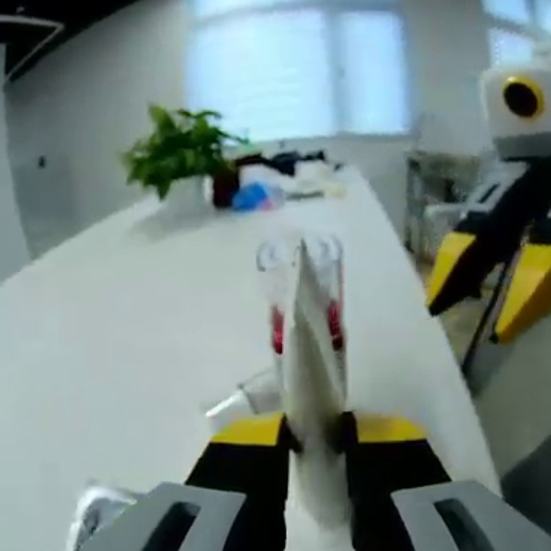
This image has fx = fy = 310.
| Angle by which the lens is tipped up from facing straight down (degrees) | 64° |
